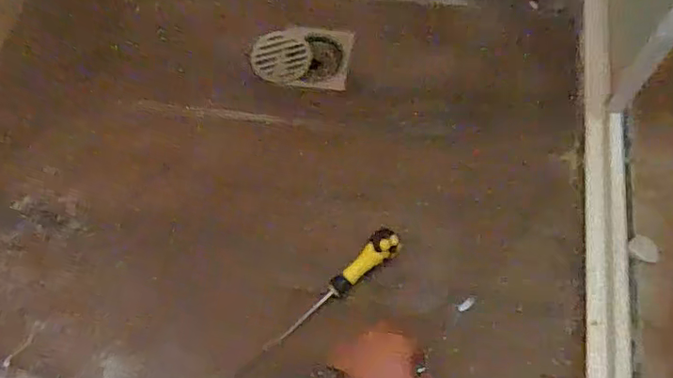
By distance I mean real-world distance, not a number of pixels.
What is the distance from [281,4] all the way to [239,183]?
0.34 meters

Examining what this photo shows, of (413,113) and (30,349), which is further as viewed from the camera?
(413,113)

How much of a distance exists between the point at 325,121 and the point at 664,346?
50.2cm

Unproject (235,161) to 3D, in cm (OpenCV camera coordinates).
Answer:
(-14.4, -4.0, 76.6)

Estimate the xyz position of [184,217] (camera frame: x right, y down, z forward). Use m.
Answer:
(-0.211, 0.040, 0.747)

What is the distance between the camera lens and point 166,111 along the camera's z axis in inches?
29.26

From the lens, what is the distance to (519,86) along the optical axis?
756mm

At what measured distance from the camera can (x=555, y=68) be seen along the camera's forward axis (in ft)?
2.42

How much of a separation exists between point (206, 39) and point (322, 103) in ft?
0.73

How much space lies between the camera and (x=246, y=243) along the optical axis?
756 millimetres

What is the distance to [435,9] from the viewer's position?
2.717 feet

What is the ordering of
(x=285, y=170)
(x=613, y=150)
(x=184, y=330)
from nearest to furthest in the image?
(x=613, y=150), (x=184, y=330), (x=285, y=170)

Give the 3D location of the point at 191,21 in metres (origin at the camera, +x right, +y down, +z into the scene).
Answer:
(-0.231, -0.266, 0.853)

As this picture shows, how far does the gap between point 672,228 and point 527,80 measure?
0.868ft

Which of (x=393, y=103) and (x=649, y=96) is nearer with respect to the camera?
(x=649, y=96)

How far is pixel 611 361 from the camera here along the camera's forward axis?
1.781ft

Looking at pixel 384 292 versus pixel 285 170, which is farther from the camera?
pixel 285 170

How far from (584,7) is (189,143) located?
578 mm

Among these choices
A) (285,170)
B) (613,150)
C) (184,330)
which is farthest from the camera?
(285,170)

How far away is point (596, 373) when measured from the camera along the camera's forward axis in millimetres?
551

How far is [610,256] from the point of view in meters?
0.58

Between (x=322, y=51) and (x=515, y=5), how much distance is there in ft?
0.97

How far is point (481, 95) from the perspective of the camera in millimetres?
771
